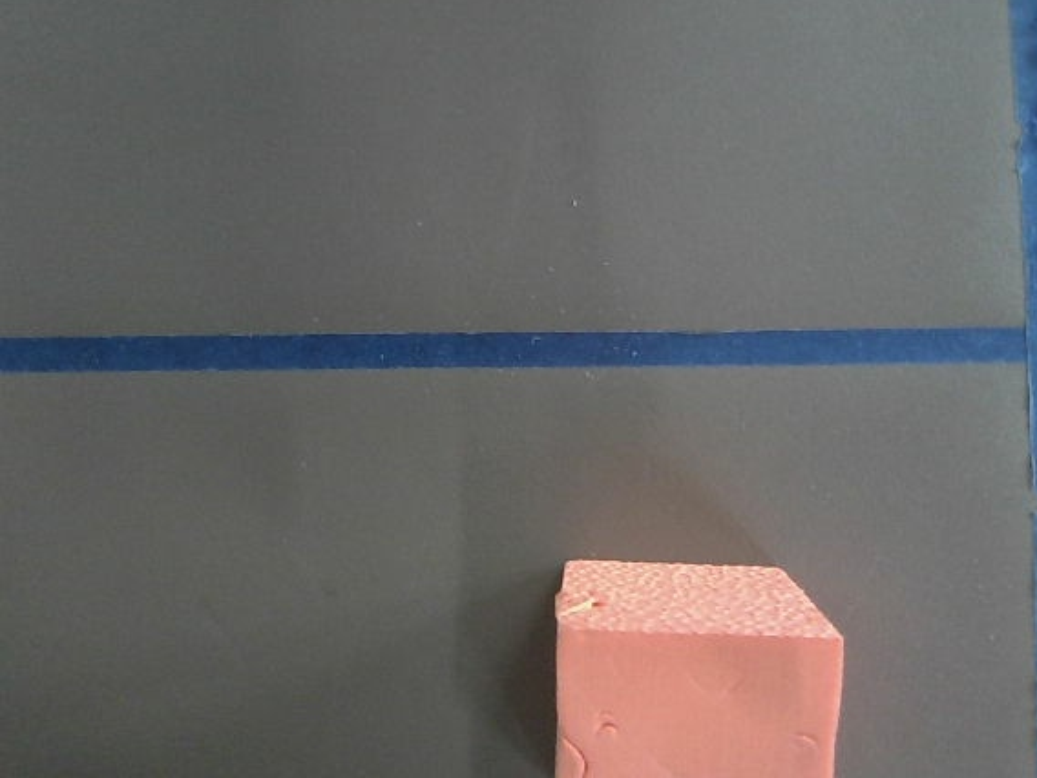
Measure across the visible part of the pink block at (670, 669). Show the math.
True size: about 5.7 cm
Endpoints: (557, 669), (840, 669)
Size in pixels = 840 - 557 = 283 px
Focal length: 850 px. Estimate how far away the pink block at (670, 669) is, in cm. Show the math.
Depth = focal length * true size / size in pixels = 850 * 5.7 / 283 = 17.1 cm
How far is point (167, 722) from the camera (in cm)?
23.4
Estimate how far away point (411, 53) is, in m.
0.240
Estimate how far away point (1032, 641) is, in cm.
23.3
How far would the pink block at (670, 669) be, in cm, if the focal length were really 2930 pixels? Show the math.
Depth = focal length * true size / size in pixels = 2930 * 5.7 / 283 = 59.0 cm
